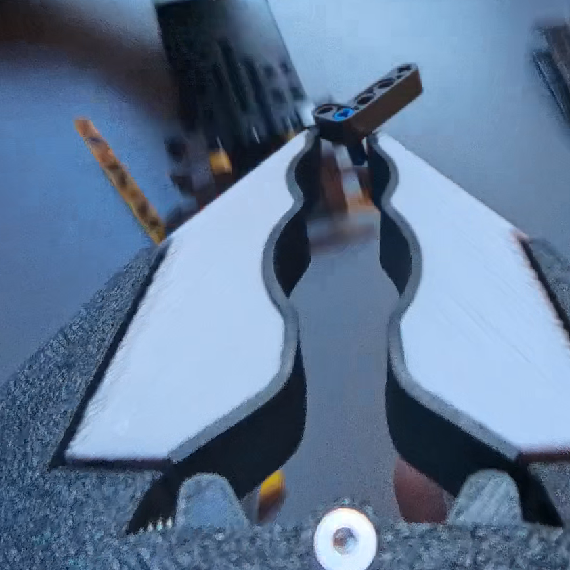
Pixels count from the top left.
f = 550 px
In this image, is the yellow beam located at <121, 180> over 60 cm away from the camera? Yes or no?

No

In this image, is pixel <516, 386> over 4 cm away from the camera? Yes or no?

Yes

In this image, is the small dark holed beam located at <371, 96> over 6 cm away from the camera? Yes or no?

Yes

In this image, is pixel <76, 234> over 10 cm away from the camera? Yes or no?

Yes

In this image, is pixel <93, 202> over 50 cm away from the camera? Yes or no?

No

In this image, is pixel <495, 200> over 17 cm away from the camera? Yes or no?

Yes

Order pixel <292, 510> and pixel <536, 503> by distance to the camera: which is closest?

Pixel <536, 503>

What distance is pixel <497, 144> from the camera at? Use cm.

24.4 cm

